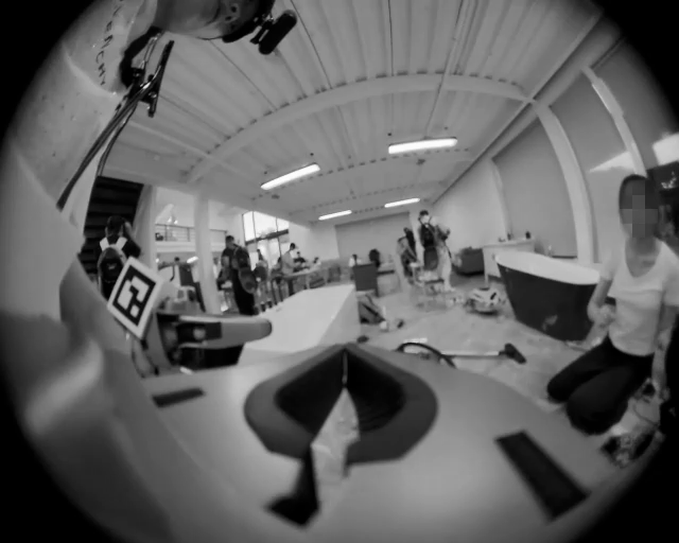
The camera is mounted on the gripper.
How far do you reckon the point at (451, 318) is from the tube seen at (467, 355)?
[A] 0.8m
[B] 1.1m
A

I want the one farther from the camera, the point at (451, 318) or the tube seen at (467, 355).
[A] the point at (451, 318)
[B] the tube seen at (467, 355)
A

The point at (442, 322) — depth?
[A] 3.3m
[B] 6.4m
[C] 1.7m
C

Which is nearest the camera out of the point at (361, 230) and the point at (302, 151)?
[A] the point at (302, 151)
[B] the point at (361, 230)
A

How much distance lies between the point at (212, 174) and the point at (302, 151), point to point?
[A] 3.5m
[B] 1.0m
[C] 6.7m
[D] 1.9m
D

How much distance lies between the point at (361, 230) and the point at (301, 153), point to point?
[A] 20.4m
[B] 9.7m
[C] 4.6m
C

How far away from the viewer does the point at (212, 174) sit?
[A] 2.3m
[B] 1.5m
A

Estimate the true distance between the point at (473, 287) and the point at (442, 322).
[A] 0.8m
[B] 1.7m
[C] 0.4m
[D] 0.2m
B

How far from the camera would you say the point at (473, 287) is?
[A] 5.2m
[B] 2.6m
B

